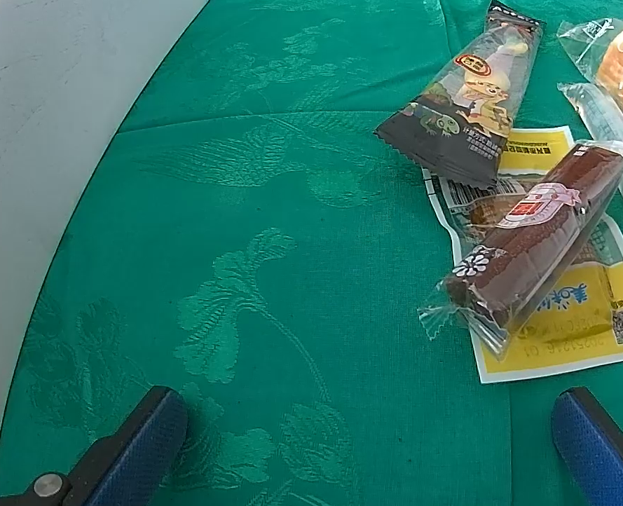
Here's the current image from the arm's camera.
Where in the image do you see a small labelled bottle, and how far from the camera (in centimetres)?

not in this picture

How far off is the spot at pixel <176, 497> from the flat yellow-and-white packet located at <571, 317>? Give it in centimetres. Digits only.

12.5

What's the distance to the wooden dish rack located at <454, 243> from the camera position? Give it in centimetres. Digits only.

not in the image

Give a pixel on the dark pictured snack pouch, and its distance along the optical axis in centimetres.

<467, 94>, 15.8 centimetres

